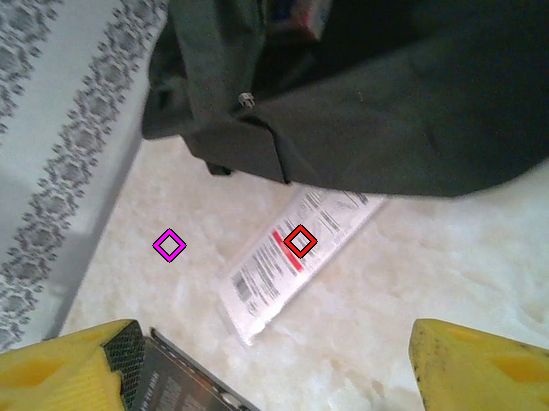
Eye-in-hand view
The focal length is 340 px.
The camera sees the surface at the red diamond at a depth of 0.325 m.
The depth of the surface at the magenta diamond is 0.450 m.
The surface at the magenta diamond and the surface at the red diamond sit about 0.207 m from each other.
